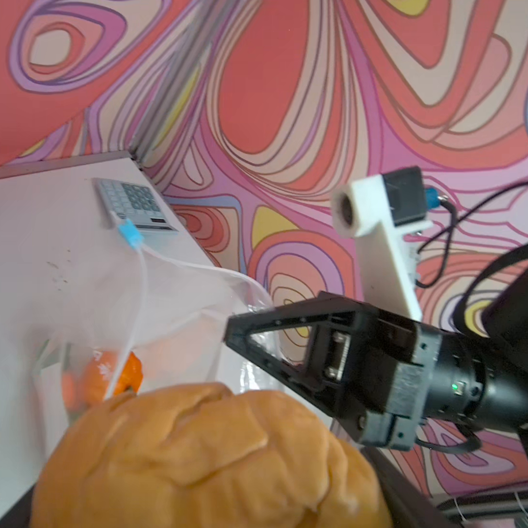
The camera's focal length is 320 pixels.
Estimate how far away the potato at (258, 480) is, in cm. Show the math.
True size ≈ 7.1 cm
Opposite edges: (38, 480), (377, 480)
Apparent size = 377 - 38 = 339 px
Depth = focal length * true size / apparent size = 320 * 7.1 / 339 = 6.7 cm
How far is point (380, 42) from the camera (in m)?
0.48
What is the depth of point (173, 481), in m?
0.06
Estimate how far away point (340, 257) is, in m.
0.63
